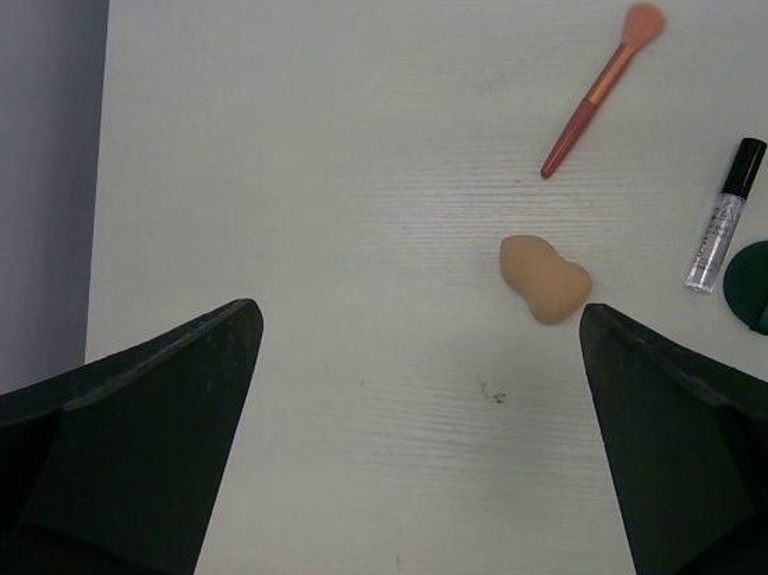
Query: To back off from the beige foam sponge, should the gripper head right or left in the camera's view?
Result: left
Query: Suppose the beige foam sponge gets nudged to the right in the picture; would it end up more centred?
Result: no
